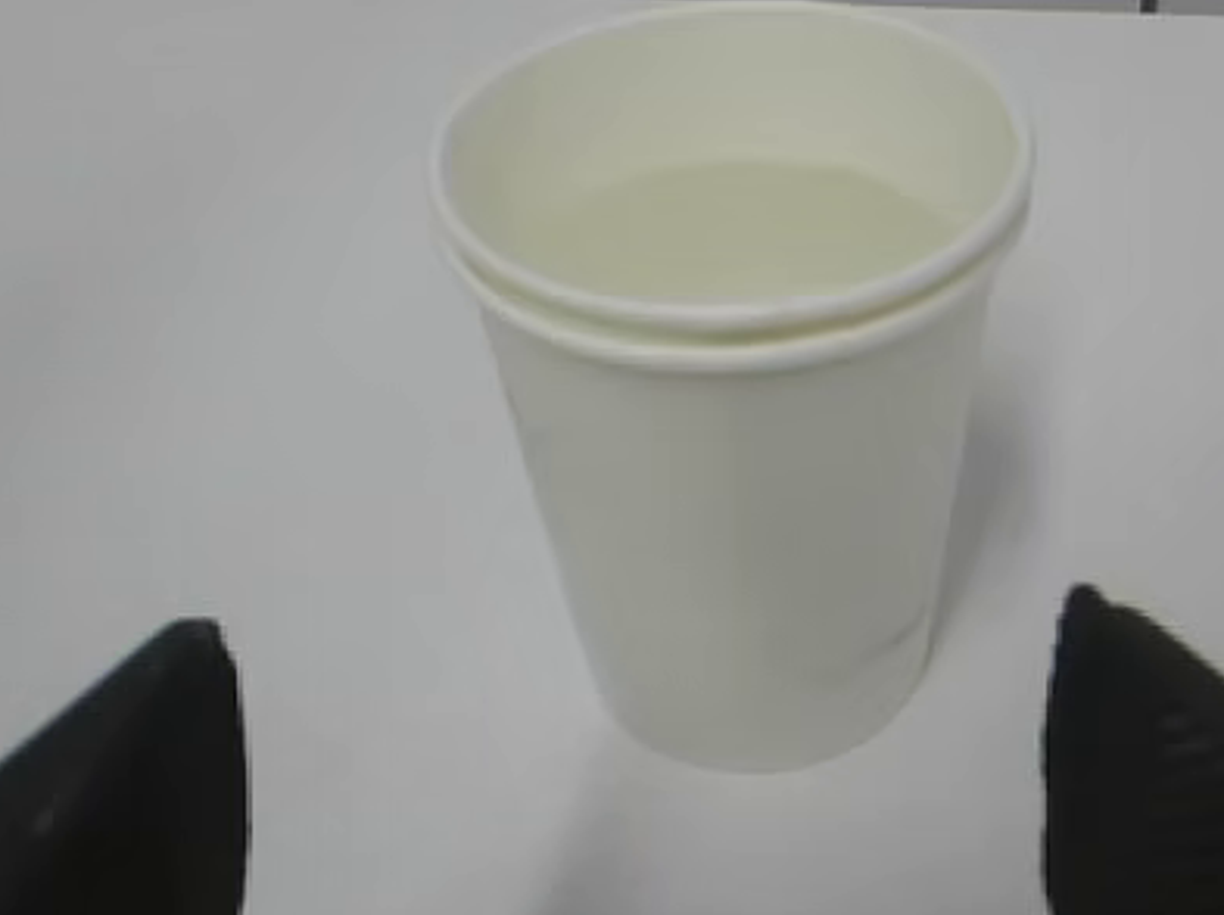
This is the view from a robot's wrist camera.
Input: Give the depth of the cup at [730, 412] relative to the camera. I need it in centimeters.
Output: 16
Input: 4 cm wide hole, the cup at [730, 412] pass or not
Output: nope
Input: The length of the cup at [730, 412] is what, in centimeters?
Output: 10
